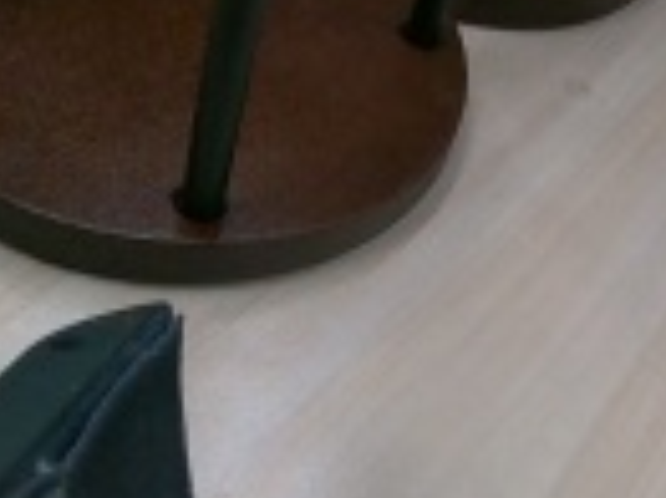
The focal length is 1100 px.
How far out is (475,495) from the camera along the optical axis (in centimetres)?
16.5

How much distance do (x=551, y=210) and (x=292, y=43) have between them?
58mm

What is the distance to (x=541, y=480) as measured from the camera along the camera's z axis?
16.8 cm

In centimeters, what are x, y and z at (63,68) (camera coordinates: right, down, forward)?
(-4.4, -3.0, 19.2)

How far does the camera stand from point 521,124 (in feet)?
0.732

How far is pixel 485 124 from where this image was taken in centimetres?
22.1

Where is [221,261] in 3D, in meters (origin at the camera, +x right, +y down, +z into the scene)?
(-0.017, 0.002, 0.178)

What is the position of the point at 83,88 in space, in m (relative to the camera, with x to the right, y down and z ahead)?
(-0.040, -0.026, 0.190)

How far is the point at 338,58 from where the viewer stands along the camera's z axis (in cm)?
20.7

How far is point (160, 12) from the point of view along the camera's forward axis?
0.678 ft

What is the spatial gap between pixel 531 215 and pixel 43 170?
0.285ft

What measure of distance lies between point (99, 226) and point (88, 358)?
85mm

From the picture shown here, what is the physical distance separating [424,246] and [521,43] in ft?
0.224

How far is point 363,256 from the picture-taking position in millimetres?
192

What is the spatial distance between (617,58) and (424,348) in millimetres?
100

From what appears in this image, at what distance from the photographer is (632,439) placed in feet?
0.579

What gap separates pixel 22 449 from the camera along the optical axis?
0.074 metres
